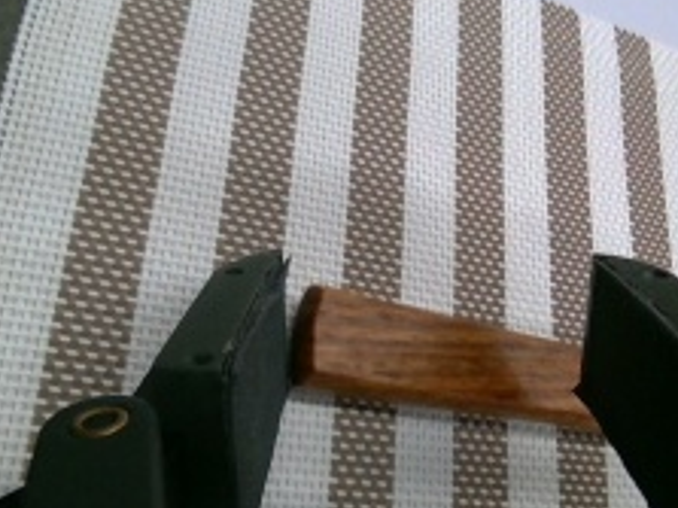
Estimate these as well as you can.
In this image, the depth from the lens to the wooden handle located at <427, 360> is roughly 107 millimeters.
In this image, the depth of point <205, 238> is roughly 112 millimeters.
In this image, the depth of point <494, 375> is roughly 111 millimeters.
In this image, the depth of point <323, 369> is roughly 101 millimeters.
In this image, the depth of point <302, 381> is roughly 103 millimeters.
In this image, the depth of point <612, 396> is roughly 87 millimeters.
